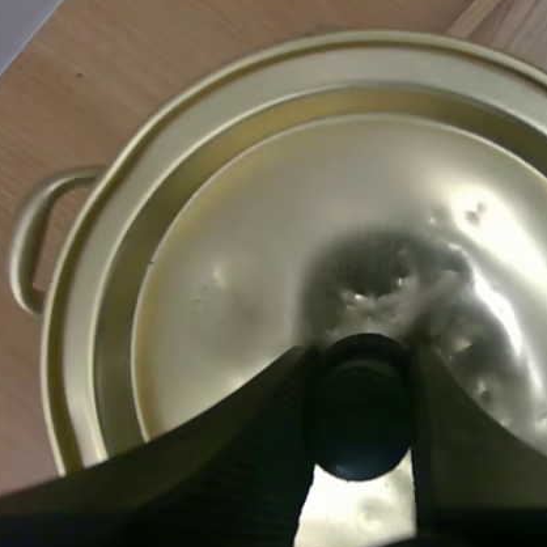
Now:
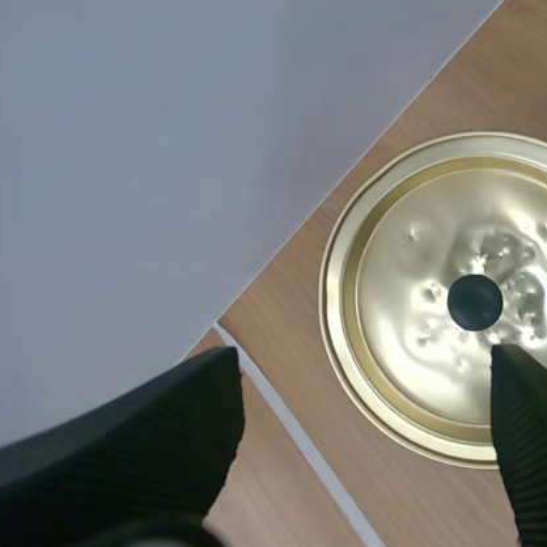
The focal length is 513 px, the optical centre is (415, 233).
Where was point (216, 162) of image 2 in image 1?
out of view
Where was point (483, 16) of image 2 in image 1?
out of view
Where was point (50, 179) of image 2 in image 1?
out of view
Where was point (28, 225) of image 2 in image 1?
out of view
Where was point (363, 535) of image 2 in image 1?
out of view
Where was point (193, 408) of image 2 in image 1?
on the gripper
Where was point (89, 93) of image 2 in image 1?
out of view
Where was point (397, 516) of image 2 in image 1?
out of view
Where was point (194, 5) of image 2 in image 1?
out of view
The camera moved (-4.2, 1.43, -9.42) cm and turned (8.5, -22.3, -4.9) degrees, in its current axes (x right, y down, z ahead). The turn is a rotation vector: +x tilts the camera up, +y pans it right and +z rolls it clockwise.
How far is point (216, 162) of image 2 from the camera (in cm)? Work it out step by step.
Same point in image 1: out of view, so can't triangulate
Depth: about 29.1 cm
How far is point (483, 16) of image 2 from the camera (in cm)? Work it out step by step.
Same point in image 1: out of view, so can't triangulate
Depth: about 36.7 cm
